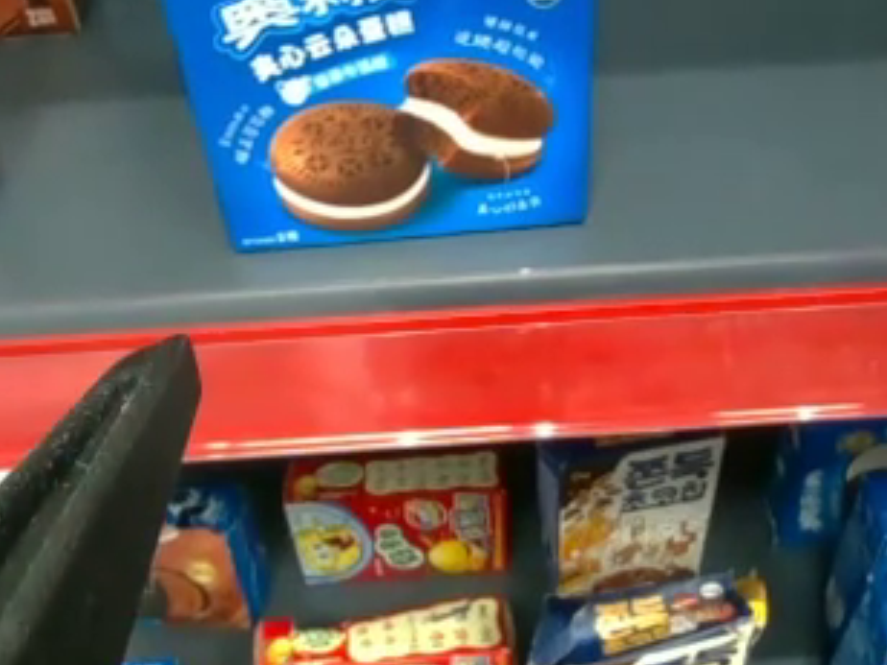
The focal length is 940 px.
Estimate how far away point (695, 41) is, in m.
0.386
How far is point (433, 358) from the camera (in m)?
0.274
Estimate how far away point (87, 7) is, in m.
0.415
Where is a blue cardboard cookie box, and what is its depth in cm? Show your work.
Position in the image: (381, 76)
Opposite edges: (185, 74), (591, 74)
Span in pixels = 591 - 185 = 406 px
Real span ≈ 10.8 cm
Depth = focal length · real span / span in pixels = 940 · 10.8 / 406 = 25.0 cm
